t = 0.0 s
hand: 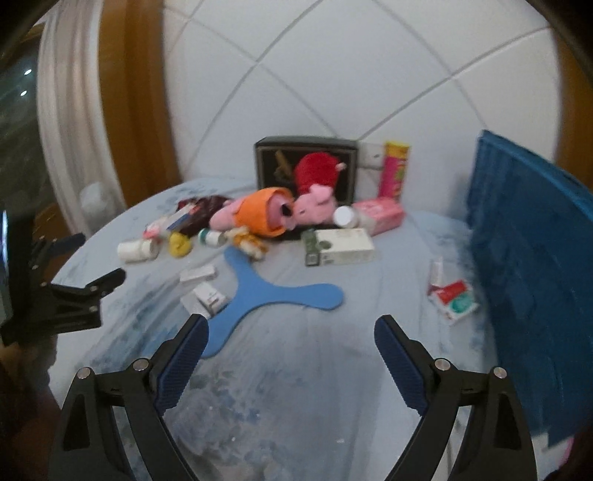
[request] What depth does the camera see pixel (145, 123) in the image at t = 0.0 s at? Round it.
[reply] Approx. 69 centimeters
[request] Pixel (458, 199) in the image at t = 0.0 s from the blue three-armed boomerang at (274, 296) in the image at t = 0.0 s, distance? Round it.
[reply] Approx. 64 centimeters
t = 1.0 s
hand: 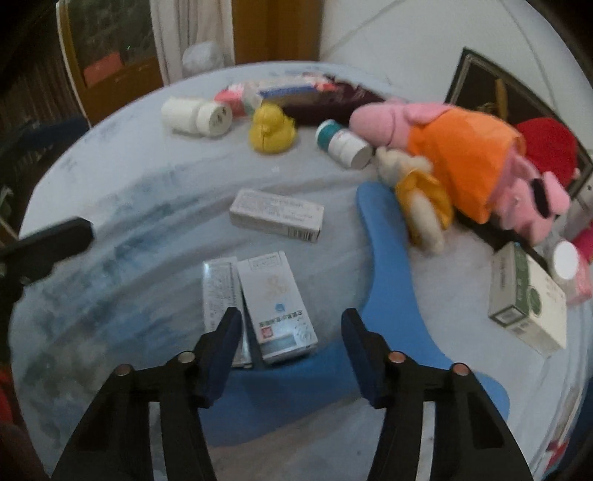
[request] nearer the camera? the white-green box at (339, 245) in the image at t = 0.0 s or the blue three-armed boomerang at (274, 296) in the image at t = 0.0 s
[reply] The blue three-armed boomerang
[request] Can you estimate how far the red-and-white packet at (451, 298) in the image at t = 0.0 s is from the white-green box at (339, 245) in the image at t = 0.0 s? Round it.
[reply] Approx. 24 centimeters
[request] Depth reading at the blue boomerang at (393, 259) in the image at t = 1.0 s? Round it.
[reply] Approx. 15 centimeters
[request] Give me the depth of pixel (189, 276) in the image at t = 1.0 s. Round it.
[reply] Approx. 16 centimeters
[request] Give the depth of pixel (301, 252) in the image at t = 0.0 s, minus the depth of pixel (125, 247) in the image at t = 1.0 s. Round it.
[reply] 31 centimeters
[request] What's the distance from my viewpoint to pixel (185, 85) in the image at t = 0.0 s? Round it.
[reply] Approx. 66 centimeters
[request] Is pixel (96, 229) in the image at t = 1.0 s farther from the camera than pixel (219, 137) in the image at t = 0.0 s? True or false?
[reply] False
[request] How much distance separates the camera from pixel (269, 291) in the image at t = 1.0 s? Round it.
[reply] Approx. 12 centimeters
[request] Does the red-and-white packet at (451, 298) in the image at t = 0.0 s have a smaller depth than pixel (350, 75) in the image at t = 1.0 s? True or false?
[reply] True
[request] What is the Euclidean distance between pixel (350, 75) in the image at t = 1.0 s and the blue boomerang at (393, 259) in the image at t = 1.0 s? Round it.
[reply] Approx. 55 centimeters
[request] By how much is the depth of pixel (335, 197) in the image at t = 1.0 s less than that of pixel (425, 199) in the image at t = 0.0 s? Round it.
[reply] 43 centimeters
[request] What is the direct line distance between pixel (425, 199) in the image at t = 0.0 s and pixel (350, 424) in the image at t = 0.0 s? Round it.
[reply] Approx. 66 centimeters
